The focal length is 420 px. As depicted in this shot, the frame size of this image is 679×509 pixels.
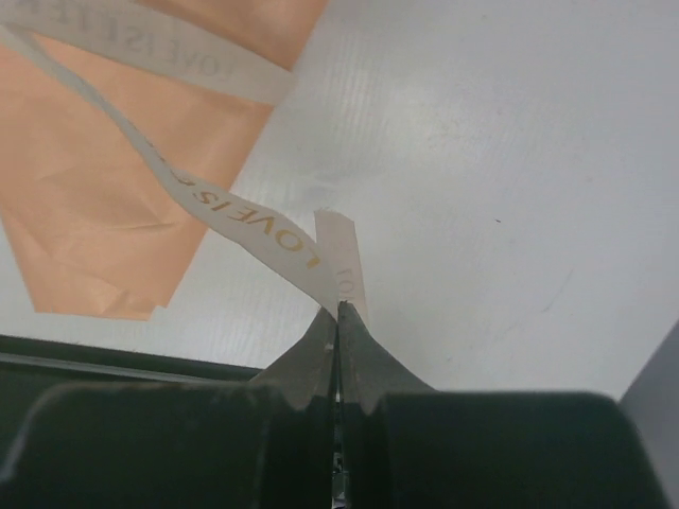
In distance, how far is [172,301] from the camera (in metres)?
0.333

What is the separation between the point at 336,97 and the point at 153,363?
27.1 centimetres

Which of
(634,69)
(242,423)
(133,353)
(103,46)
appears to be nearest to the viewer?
(242,423)

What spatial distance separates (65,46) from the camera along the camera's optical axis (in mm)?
219

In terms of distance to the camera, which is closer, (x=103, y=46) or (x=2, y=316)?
(x=103, y=46)

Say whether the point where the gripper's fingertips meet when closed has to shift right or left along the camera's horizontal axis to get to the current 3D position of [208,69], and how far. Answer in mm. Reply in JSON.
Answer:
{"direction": "left", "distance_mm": 71}

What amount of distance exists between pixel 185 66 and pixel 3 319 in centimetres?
26.1

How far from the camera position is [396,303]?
14.03 inches

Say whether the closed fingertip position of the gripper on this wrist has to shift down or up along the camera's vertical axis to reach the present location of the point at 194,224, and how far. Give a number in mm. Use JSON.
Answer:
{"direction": "up", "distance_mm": 41}

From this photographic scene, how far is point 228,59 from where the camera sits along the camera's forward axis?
0.224 m

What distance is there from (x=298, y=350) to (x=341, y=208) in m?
0.222

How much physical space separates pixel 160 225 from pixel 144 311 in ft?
0.292

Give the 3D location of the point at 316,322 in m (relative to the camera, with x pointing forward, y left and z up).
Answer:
(0.119, 0.007, -0.018)

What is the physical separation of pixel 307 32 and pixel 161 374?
0.995 ft

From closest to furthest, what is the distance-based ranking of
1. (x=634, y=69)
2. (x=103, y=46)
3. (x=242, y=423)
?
(x=242, y=423), (x=103, y=46), (x=634, y=69)

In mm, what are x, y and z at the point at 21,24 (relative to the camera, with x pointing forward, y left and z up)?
(203, 158, 116)

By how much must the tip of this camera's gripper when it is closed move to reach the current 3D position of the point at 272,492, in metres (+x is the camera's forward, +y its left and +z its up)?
(-0.114, 0.005, -0.002)

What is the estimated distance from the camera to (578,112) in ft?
0.963

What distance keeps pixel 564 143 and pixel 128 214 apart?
1.001 ft

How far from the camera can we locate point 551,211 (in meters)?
0.329

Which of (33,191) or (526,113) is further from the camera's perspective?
(526,113)

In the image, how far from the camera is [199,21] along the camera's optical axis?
205 millimetres

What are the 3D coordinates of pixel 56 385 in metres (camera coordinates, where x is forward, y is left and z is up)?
(0.360, 0.250, -0.110)

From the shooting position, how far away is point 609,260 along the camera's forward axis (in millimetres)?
357

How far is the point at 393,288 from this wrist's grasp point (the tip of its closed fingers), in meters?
0.205

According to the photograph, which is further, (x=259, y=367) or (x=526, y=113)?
(x=259, y=367)

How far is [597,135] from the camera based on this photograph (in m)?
0.303
